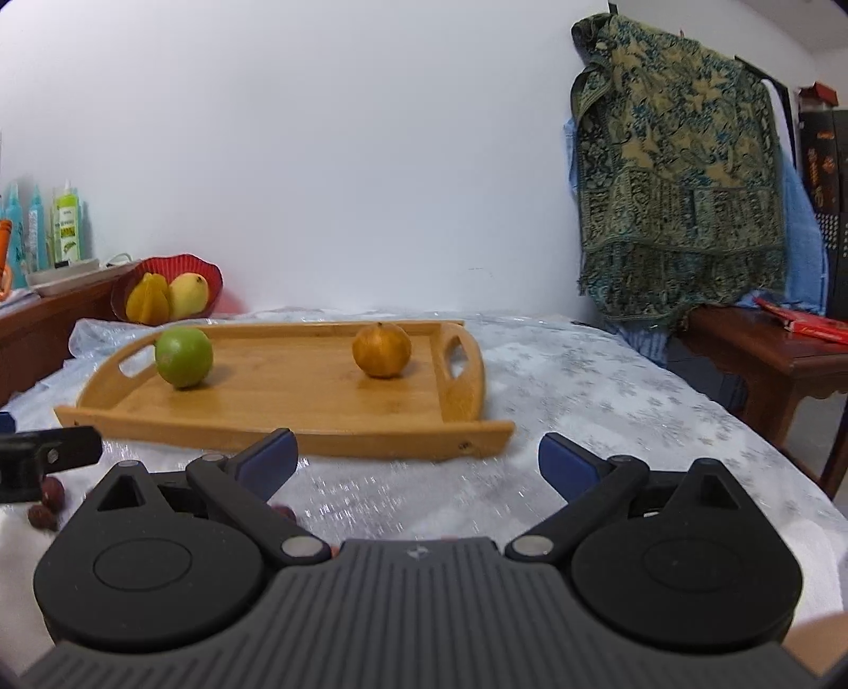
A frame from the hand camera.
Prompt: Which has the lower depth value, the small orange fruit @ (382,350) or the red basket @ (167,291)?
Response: Weighing the small orange fruit @ (382,350) against the red basket @ (167,291) for camera distance, the nearer is the small orange fruit.

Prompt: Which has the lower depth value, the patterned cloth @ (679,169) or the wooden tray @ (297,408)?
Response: Weighing the patterned cloth @ (679,169) against the wooden tray @ (297,408) for camera distance, the nearer is the wooden tray.

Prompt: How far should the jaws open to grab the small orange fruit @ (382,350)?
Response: The real width of the small orange fruit @ (382,350) is roughly 5 cm.

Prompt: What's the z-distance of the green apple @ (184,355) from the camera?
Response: The camera is separated from the green apple @ (184,355) by 31 cm.

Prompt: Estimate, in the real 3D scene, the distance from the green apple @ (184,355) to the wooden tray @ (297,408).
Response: The green apple @ (184,355) and the wooden tray @ (297,408) are 12 cm apart.

